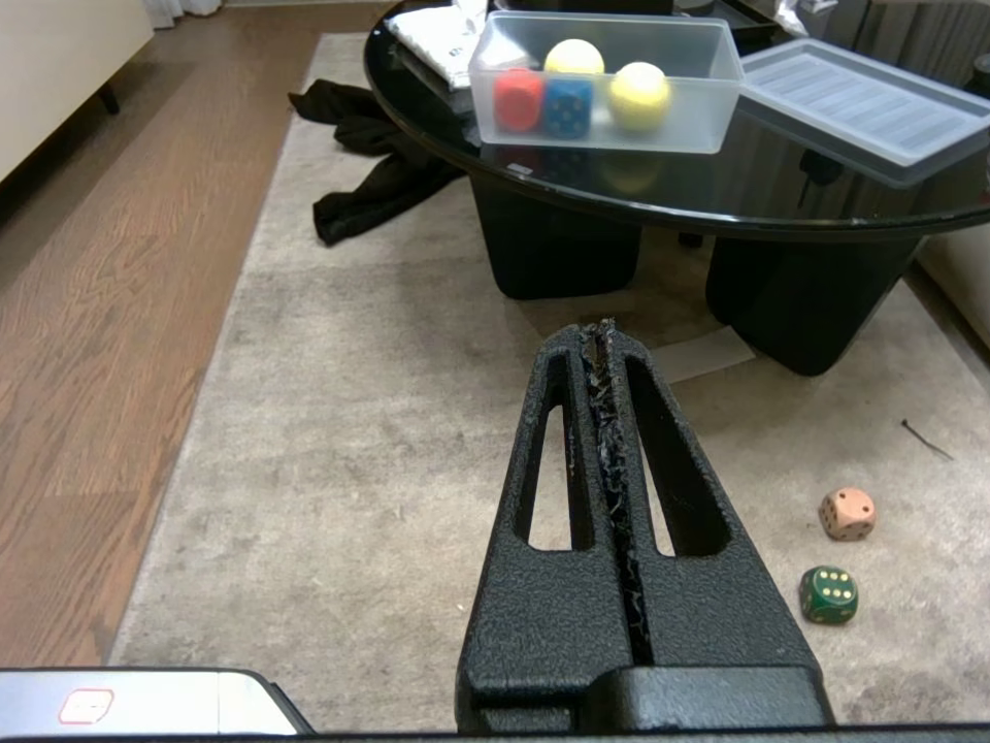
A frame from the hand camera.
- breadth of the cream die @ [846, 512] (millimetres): 65
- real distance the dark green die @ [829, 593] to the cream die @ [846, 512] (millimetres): 121
